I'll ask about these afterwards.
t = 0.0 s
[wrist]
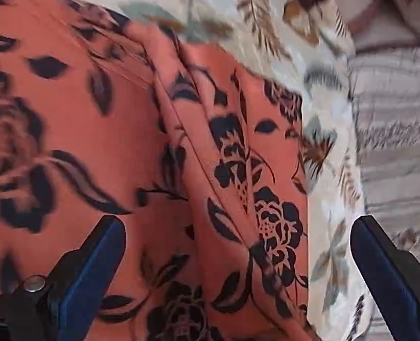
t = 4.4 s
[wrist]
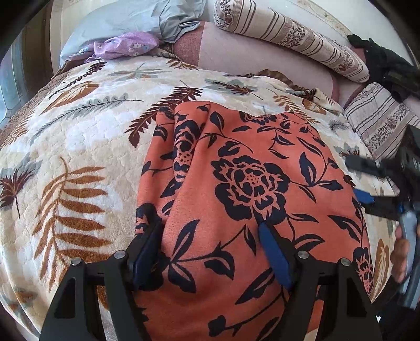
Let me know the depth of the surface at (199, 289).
3.0 inches.

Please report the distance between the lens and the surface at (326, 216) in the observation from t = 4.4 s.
4.7 inches.

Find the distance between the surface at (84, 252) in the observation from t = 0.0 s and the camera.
3.5 inches.

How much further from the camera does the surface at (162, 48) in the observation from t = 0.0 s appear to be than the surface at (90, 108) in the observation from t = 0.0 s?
1.9 inches.

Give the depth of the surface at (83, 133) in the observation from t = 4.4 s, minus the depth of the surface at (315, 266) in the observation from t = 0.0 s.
-7.2 inches.

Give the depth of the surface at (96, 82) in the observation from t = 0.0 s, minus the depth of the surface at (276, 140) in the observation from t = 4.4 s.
-0.9 inches.

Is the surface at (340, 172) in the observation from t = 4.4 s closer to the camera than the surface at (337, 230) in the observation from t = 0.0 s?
Yes.

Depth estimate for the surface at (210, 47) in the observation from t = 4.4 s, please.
16.5 inches.

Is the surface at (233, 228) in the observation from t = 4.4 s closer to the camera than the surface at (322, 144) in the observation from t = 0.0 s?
Yes.

